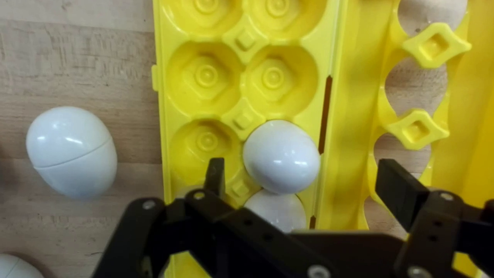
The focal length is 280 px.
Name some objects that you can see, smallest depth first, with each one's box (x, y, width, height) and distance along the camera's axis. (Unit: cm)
- white plastic egg: [26, 107, 91, 92]; 16.3 cm
- white plastic egg: [243, 120, 77, 74]; 16.6 cm
- white plastic egg: [244, 190, 62, 43]; 18.2 cm
- yellow egg carton: [152, 0, 342, 230]; 19.4 cm

